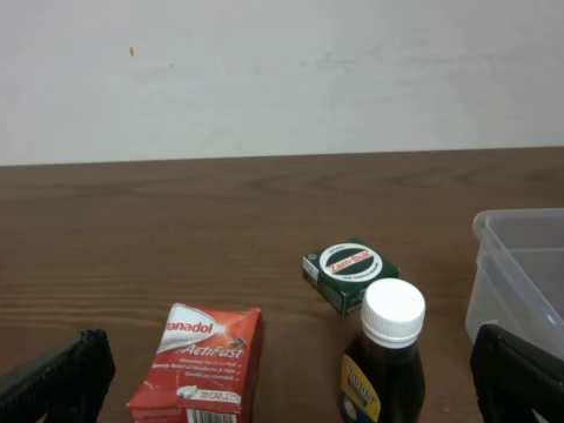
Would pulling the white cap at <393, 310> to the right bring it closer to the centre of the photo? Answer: No.
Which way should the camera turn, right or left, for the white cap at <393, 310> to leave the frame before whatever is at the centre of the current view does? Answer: Left.
